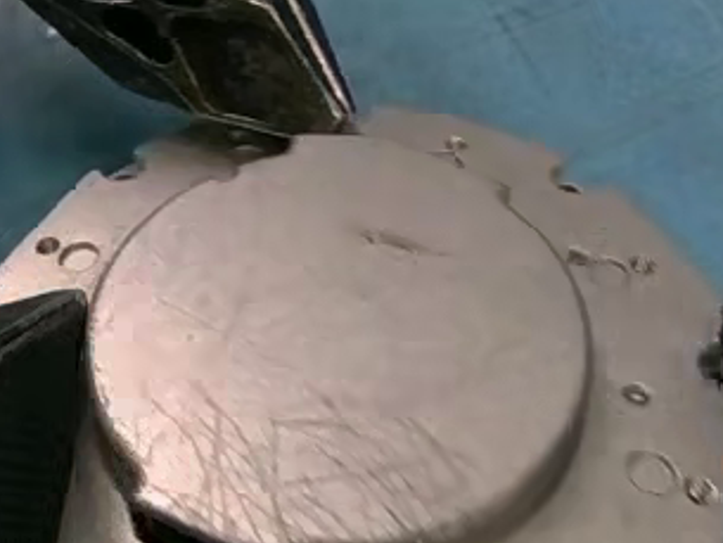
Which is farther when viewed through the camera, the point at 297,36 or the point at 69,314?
the point at 297,36

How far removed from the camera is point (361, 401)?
0.296ft

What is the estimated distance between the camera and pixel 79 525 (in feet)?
0.282

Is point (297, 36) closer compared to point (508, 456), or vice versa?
point (508, 456)

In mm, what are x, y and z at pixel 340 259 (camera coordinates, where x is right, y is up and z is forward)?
(-2, 1, 102)

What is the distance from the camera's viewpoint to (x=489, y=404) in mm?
91

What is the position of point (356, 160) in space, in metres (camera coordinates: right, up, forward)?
(-0.001, 0.013, 0.111)

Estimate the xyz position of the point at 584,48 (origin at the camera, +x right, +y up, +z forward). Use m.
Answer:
(0.046, 0.046, 0.198)

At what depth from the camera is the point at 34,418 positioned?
82 millimetres

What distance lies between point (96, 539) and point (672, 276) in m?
0.068

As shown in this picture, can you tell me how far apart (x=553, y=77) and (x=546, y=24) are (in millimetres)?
17

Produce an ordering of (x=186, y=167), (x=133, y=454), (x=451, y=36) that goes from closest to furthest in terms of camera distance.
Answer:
(x=133, y=454) < (x=186, y=167) < (x=451, y=36)

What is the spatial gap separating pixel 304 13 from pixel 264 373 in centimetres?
5.4

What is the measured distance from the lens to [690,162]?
0.179m

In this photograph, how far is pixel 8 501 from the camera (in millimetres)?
76

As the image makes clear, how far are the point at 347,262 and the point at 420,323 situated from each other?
0.011m

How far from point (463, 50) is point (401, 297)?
0.365 ft

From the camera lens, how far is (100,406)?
89 millimetres

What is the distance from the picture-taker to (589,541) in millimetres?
87

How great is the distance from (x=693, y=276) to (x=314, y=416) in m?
0.048

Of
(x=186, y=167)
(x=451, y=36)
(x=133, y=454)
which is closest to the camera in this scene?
(x=133, y=454)

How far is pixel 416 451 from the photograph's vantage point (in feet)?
0.285

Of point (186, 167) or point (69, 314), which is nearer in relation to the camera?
point (69, 314)
